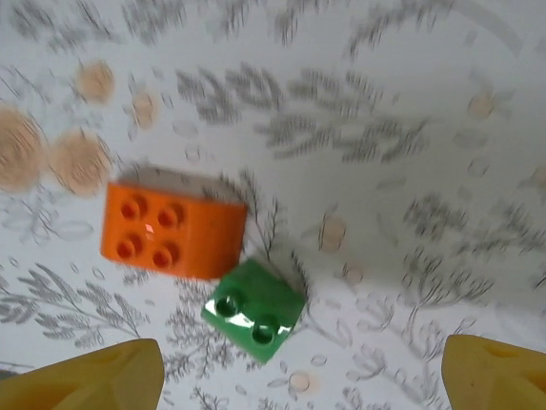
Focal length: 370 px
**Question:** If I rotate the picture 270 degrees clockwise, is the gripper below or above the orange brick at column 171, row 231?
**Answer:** above

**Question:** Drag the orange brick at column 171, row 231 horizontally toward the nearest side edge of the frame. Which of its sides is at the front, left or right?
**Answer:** left

